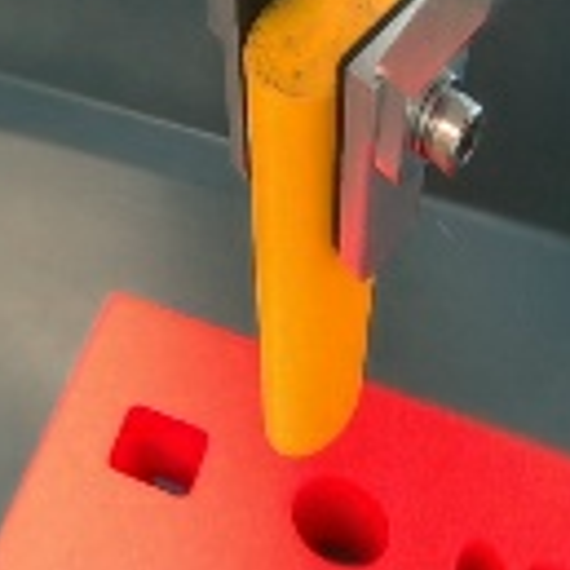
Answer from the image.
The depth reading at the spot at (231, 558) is 10in.
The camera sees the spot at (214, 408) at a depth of 11in.
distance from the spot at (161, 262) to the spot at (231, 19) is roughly 10in
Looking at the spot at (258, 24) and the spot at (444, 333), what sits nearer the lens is the spot at (258, 24).
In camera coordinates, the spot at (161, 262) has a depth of 15in.
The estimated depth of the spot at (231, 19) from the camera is 5in.
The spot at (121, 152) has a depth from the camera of 17in.
